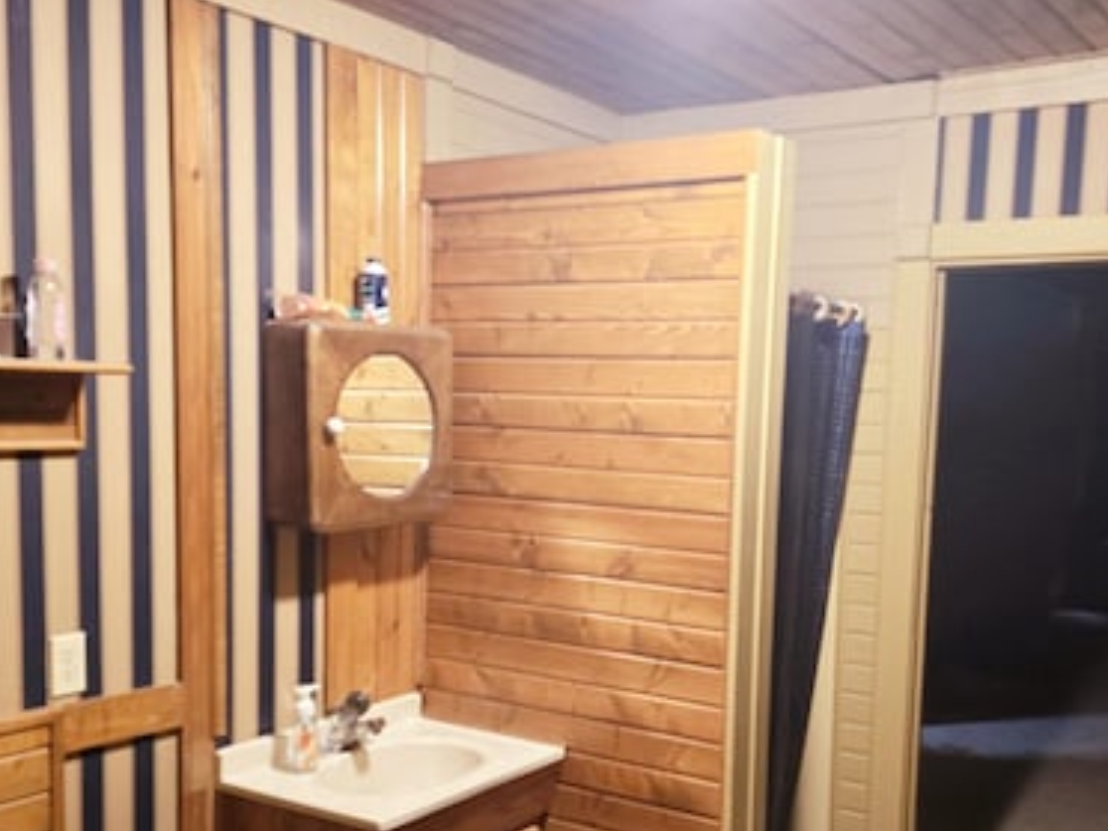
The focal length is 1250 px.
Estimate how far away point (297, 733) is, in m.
2.711
